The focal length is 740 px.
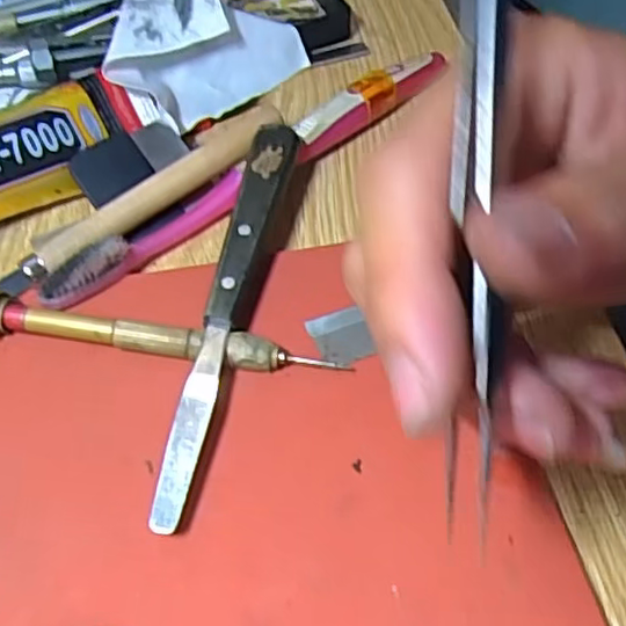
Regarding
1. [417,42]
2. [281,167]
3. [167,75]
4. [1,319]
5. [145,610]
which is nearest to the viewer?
[145,610]

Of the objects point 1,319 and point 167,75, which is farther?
point 167,75

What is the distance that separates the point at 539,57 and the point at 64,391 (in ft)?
0.513

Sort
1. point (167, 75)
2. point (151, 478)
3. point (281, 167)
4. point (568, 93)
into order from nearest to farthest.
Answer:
point (568, 93)
point (151, 478)
point (281, 167)
point (167, 75)

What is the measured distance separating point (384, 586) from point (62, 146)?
0.591 feet

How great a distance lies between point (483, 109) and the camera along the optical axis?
0.433ft

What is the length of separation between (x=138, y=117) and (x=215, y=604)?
0.599 feet

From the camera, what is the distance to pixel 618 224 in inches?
4.90

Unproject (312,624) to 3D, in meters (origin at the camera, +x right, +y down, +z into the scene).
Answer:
(0.000, 0.074, 0.179)

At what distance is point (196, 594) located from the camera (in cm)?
18.2

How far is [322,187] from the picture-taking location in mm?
279

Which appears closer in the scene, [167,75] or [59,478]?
[59,478]

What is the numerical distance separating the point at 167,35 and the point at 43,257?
10.4cm

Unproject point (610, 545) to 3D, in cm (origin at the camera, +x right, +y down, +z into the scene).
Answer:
(7.7, 6.0, 19.6)

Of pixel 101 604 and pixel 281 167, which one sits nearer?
pixel 101 604

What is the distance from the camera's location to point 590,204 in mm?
126

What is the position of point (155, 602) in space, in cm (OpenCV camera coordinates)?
(-3.8, 7.0, 18.1)

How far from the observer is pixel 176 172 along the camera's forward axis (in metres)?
0.259

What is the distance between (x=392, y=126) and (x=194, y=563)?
19.1cm

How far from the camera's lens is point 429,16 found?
343 mm

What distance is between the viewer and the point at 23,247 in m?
0.262

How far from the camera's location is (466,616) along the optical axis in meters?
0.180

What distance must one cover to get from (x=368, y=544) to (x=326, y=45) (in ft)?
0.738
